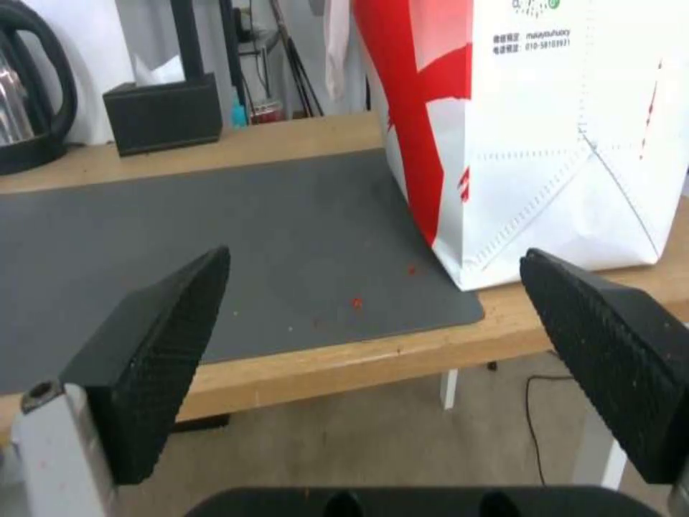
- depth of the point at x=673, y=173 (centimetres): 28.8
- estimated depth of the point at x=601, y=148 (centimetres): 27.9
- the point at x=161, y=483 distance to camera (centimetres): 103.5
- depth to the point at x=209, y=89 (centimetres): 71.3
